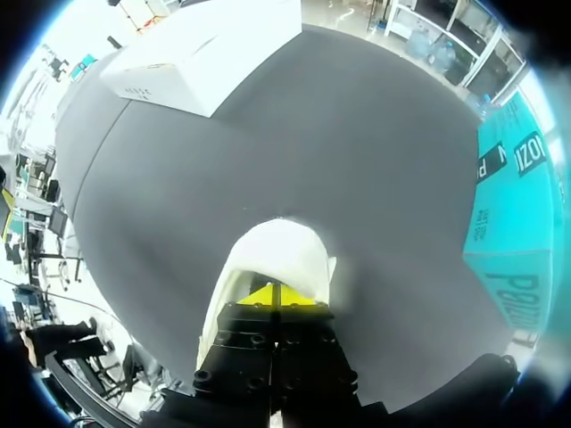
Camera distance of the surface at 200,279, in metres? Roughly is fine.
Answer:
Looks like 0.19 metres.
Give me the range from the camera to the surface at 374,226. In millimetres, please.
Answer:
It's about 182 millimetres away.
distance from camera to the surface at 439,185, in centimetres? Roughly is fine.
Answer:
Close to 18 centimetres.
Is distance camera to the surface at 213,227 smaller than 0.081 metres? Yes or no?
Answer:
no
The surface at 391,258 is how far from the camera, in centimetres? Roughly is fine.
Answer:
17 centimetres or so.
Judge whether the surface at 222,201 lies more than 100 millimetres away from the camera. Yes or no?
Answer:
yes
